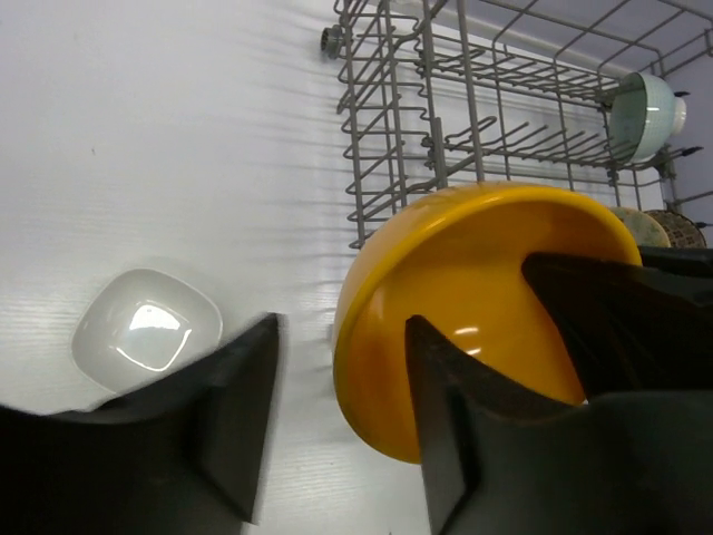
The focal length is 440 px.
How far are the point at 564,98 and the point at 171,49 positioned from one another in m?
0.52

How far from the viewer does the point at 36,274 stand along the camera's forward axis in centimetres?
36.6

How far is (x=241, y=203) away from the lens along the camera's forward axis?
0.44 metres

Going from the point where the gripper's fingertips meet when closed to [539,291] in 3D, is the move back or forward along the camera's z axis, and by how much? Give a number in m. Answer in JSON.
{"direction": "forward", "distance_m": 0.030}

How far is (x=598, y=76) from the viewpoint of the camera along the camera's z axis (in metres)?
0.64

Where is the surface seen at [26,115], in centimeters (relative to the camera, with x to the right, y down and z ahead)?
(-29.5, -14.0, 38.2)

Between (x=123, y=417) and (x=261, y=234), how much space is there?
0.40m

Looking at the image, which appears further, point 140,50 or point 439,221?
point 140,50

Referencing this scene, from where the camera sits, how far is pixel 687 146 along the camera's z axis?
594 millimetres

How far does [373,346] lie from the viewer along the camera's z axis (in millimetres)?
175

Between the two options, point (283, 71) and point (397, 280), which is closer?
point (397, 280)

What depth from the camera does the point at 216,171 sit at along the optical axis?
439 millimetres

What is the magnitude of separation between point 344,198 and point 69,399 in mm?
322

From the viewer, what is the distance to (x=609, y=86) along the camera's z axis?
65.5 centimetres

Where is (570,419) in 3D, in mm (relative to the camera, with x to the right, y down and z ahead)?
(20, 14, 41)

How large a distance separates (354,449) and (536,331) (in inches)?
12.32

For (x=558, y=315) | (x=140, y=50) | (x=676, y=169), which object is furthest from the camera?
(x=676, y=169)

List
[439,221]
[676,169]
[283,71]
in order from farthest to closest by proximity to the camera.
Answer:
[676,169]
[283,71]
[439,221]

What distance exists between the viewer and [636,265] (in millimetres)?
143

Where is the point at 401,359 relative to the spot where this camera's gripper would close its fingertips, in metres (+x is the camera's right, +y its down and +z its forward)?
(0.024, 0.020, 0.037)

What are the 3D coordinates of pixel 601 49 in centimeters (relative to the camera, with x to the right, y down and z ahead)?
(34.4, -32.0, 61.5)

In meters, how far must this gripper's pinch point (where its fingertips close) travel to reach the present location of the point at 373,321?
0.03

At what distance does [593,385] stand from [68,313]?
15.63 inches

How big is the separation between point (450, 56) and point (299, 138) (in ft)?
0.75

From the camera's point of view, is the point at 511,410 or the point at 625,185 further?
the point at 625,185

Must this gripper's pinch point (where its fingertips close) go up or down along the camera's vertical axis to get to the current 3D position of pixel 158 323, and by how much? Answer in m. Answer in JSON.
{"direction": "down", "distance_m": 0.029}

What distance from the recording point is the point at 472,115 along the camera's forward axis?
10.60 inches
